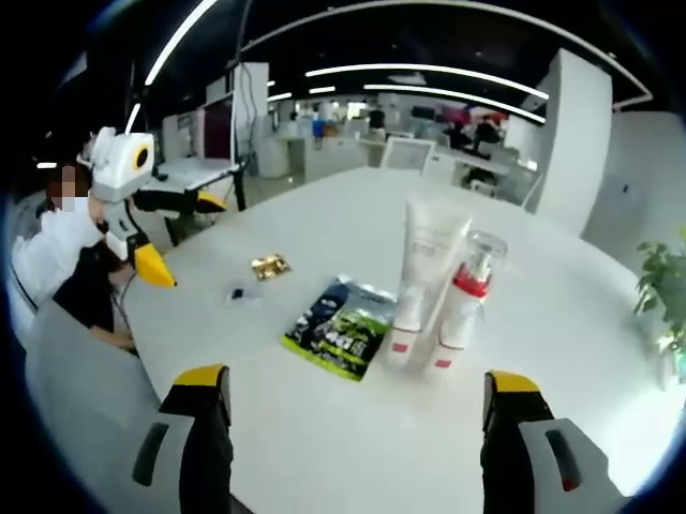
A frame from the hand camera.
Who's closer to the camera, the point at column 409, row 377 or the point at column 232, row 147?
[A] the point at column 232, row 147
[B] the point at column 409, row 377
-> [B]
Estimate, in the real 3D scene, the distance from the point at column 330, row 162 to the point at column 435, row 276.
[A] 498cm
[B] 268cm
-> [B]
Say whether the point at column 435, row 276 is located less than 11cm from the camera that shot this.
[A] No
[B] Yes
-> [A]
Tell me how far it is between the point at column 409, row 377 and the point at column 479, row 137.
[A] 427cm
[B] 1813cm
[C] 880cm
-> [A]
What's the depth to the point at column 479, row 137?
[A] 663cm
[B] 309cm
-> [B]
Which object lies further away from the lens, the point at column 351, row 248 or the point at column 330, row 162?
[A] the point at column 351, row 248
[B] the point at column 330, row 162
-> [B]
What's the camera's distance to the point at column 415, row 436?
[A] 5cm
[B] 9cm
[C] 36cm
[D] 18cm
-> [D]
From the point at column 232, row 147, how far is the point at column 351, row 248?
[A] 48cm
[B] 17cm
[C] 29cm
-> [A]
